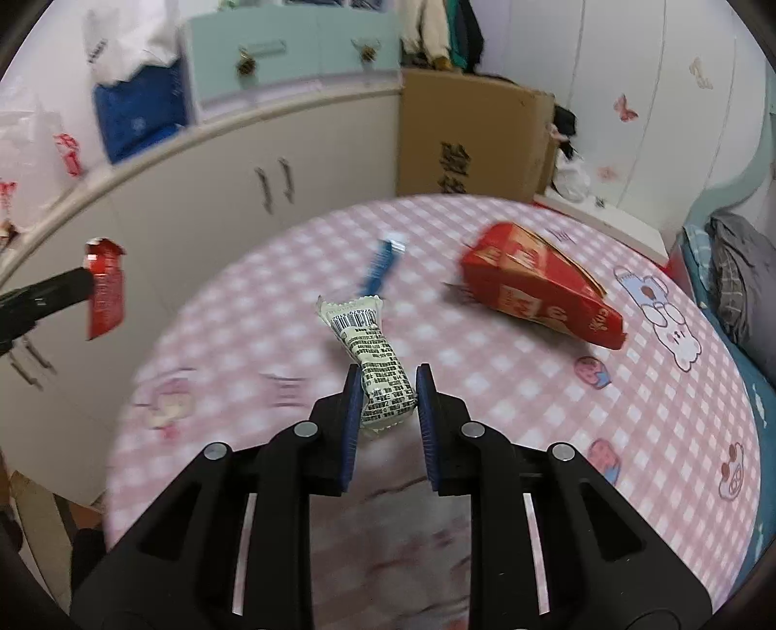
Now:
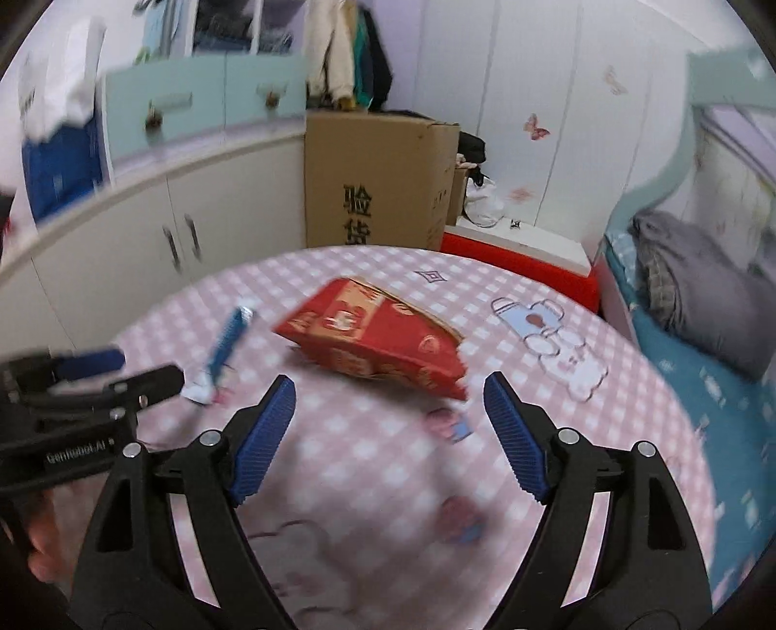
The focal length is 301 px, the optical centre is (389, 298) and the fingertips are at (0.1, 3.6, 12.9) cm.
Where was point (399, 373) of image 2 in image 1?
[559, 317]
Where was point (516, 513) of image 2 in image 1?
[640, 461]
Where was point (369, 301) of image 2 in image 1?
[536, 245]
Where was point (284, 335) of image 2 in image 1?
[467, 267]
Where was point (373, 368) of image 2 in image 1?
[539, 309]
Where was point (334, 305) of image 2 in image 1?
[510, 244]
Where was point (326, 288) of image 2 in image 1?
[491, 229]
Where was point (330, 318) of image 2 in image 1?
[510, 255]
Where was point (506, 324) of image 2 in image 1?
[626, 291]
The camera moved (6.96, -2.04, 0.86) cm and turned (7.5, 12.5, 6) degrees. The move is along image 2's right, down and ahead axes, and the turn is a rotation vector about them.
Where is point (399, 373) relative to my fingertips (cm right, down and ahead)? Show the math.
Match in image 1: (559, 317)
Lens distortion: too large to triangulate
Depth by eye ≈ 17.0 cm
Right of the camera = (x - centre x) · depth / focal length = (399 - 389) · 17.0 / 301 = 0.6 cm
Down from the camera = (y - centre y) · depth / focal length = (373 - 298) · 17.0 / 301 = 4.2 cm
Offset = (right, down, depth) - fingertips = (0.6, 4.2, 17.0) - (0.1, 3.6, 12.9) = (0.5, 0.6, 4.1) cm
Would closing now pinch that exact spot? no
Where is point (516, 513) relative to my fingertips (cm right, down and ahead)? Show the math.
Match in image 1: (640, 461)
Lens distortion: too large to triangulate
Depth by eye ≈ 12.8 cm
Right of the camera ≈ 7.3 cm
Down from the camera ≈ 12.4 cm
Offset = (right, down, depth) - fingertips = (7.3, 12.4, 12.8) - (0.1, 3.6, 12.9) = (7.2, 8.8, -0.1) cm
Would closing now pinch that exact spot? no
